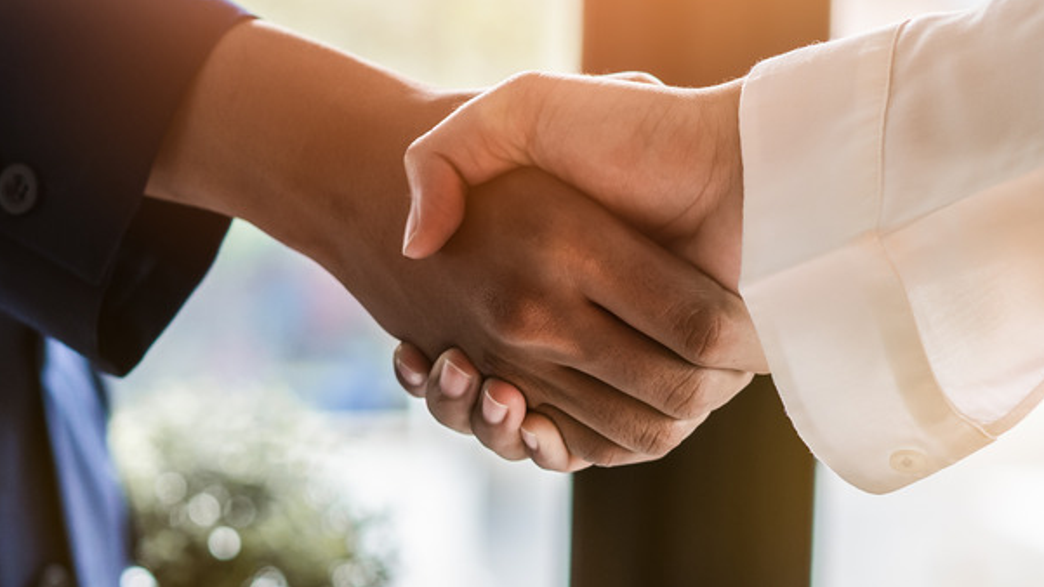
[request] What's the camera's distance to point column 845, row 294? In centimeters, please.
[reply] 37.3 cm
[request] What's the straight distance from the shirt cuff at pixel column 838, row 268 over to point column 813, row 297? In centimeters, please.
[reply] 1.0 cm
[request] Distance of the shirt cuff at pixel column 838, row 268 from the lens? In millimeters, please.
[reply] 372 mm
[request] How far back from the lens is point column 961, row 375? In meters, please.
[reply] 0.369 m
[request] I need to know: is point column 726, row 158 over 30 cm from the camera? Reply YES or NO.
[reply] YES
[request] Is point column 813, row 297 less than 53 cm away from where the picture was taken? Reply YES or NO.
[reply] YES
